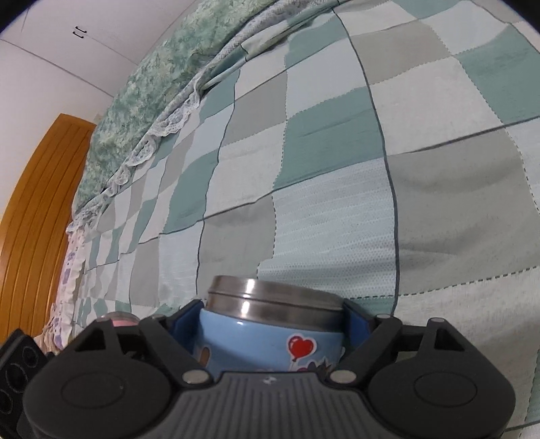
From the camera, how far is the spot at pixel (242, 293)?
~112 mm
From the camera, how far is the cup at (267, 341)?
~101 mm
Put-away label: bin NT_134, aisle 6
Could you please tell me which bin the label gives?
Bin NT_134
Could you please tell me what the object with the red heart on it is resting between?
It is between the black jaws of the gripper.
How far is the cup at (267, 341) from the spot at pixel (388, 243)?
~89 mm
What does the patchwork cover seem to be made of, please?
It seems to be made of stitched fabric.
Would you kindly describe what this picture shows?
A black gripper is around a blue cylindrical container with a silvery top and a red heart, in front of a green, grey and white patchwork cover with lace along its edge.
